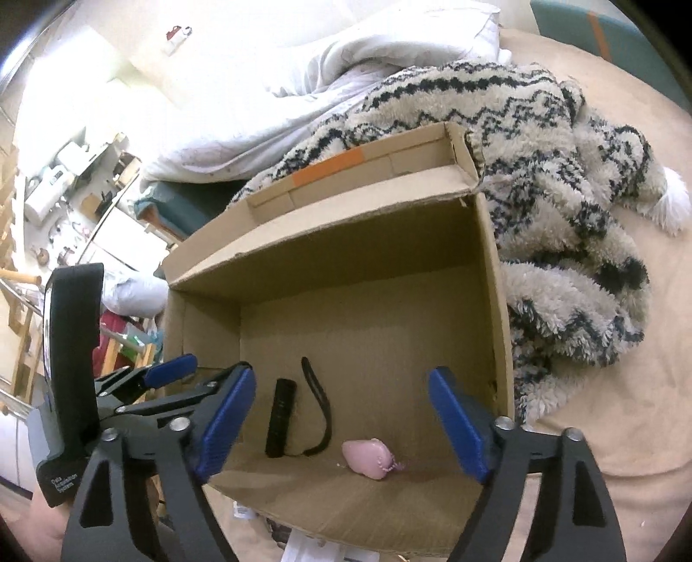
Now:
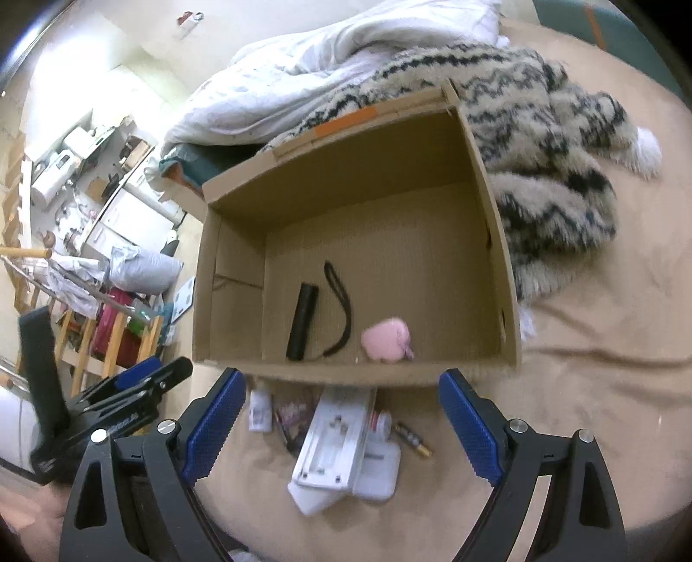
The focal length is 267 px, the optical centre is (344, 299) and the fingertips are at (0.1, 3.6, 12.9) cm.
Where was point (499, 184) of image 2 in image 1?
[516, 283]
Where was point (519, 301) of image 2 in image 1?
[519, 425]
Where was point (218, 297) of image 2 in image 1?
[187, 387]
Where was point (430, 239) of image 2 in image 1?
[423, 343]
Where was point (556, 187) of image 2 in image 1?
[585, 284]
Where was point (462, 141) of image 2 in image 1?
[477, 236]
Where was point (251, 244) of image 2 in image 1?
[222, 323]
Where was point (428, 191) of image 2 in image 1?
[424, 276]
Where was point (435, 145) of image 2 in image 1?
[439, 230]
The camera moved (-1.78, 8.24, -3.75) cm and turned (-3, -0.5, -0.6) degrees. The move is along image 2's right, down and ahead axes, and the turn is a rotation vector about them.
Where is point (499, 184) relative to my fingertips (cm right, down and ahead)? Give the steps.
In image 1: (516, 283)
Lens distortion: too large to triangulate
Depth ≈ 18.6 cm
Right of the camera ≈ 13.4 cm
Down from the camera ≈ -10.0 cm
From the fingertips = (right, down, depth) - fingertips = (13.4, -10.0, 18.6) - (0.1, 3.6, 12.9) = (13.3, -13.6, 5.7) cm
Is that point where the fingertips would close? no
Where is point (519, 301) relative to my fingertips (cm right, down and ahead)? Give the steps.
In image 1: (519, 425)
Lens distortion: too large to triangulate
Depth ≈ 18.7 cm
Right of the camera ≈ 14.5 cm
Down from the camera ≈ 0.1 cm
From the fingertips = (right, down, depth) - fingertips = (14.5, 0.1, 18.7) - (0.1, 3.6, 12.9) = (14.4, -3.5, 5.8) cm
Is that point where the fingertips would close? no
